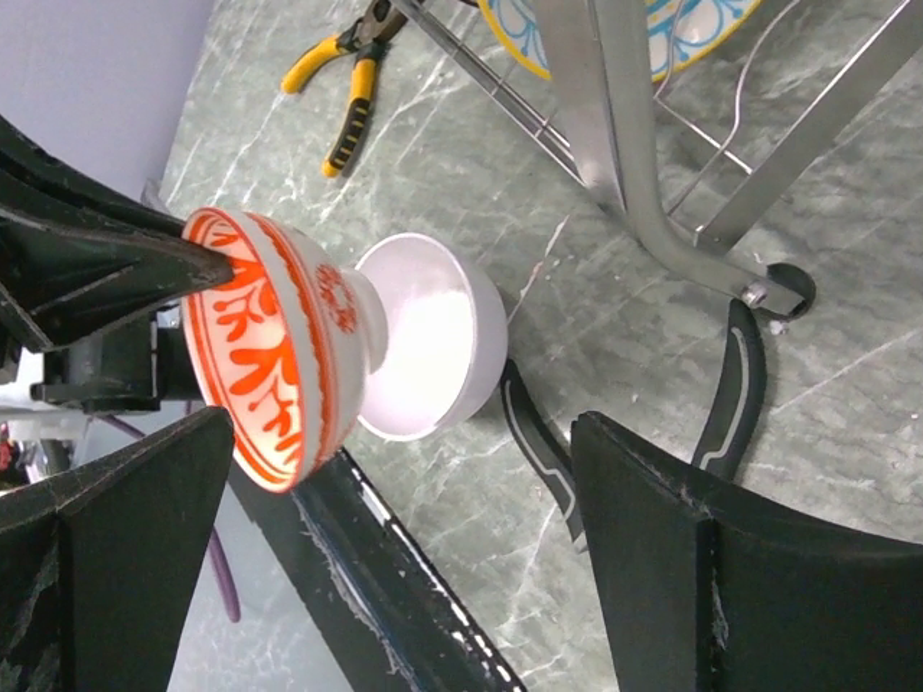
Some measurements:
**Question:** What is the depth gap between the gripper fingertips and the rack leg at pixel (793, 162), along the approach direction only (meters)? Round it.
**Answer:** Approx. 0.09 meters.

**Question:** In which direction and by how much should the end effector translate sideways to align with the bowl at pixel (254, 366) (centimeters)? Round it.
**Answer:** 7 centimeters to the left.

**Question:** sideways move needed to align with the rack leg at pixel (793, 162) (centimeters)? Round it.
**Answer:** 12 centimeters to the right.

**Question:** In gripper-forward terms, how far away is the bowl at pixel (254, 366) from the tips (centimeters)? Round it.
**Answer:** Approx. 9 centimeters.

